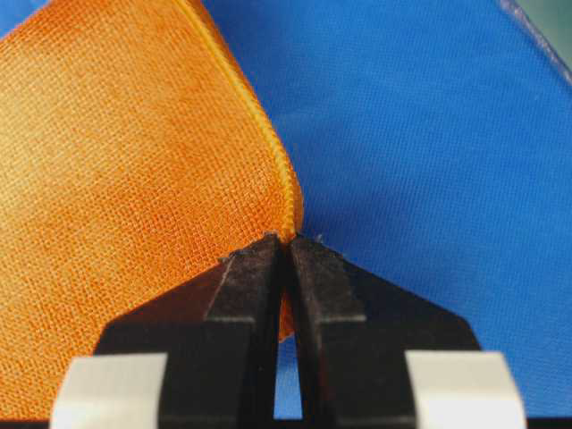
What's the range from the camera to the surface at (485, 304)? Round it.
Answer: 18 centimeters
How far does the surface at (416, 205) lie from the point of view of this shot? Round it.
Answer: 19 centimeters
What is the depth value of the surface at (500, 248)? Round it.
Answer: 18 centimeters
